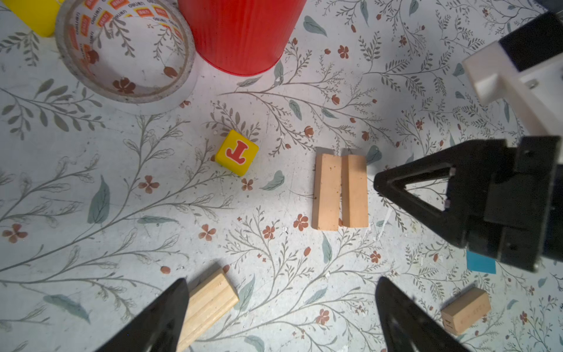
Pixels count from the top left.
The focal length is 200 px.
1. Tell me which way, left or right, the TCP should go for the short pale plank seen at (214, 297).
left
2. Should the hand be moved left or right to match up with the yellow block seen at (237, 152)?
left
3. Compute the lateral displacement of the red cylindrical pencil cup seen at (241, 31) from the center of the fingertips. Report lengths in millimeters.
28 millimeters left
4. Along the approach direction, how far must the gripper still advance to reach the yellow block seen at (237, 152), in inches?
about 4.2 inches
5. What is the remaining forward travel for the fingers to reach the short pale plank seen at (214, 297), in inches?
about 1.8 inches
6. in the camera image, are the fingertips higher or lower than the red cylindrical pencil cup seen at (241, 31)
lower
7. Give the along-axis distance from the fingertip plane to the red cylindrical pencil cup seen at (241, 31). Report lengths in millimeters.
about 117 millimeters
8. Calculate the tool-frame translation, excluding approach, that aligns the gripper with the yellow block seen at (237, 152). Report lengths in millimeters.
37 millimeters left and 26 millimeters up
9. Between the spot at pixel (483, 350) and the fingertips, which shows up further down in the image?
the spot at pixel (483, 350)
